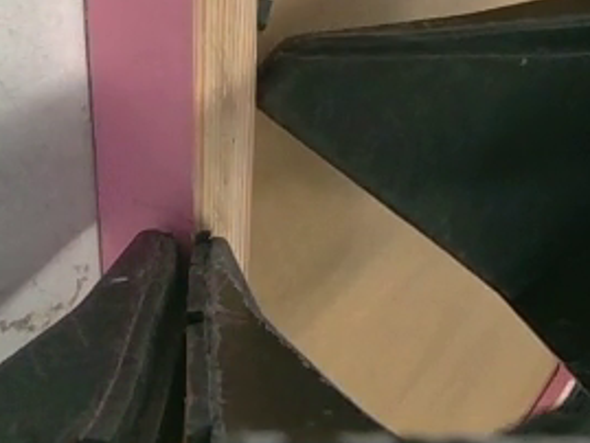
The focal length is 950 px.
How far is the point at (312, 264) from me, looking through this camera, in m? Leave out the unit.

0.224

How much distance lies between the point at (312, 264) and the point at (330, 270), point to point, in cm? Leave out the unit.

1.1

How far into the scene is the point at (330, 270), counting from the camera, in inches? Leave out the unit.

9.2

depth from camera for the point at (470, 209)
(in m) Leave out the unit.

0.187

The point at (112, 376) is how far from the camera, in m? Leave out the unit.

0.088

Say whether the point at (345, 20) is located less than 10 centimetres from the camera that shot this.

no

